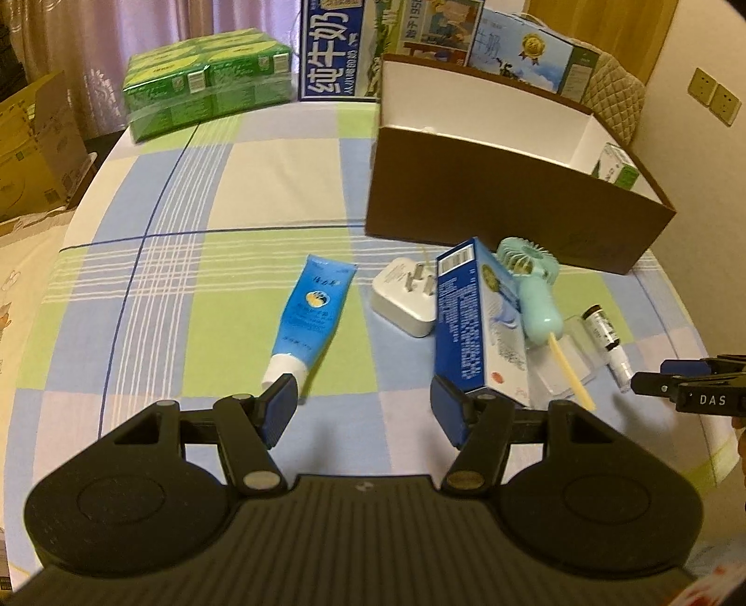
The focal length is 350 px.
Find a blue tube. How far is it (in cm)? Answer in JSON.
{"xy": [314, 313], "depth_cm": 27.0}
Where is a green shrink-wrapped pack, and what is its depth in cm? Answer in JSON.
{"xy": [210, 84], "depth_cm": 39.9}
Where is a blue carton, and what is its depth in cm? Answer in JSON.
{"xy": [476, 322], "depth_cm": 21.3}
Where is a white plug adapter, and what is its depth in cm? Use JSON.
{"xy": [404, 297], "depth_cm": 26.8}
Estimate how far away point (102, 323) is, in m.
0.248
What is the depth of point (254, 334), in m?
0.265
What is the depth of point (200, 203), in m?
0.346
